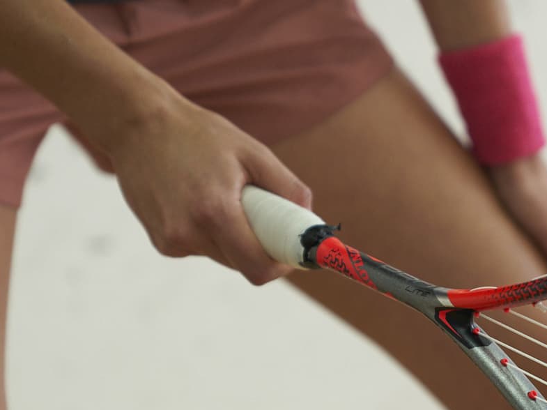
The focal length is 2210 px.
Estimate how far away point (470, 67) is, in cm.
135.1
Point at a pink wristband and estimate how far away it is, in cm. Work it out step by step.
Pixel: (496, 99)
Edge pixels: (478, 46), (515, 160)
Size in pixels = sqrt((515 - 478)^2 + (160 - 46)^2) = 120 px
Real size: about 7.3 cm
Distance from the camera = focal length * real size / size in pixels = 2210 * 7.3 / 120 = 134.4 cm
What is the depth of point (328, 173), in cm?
126.9
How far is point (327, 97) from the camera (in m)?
1.271
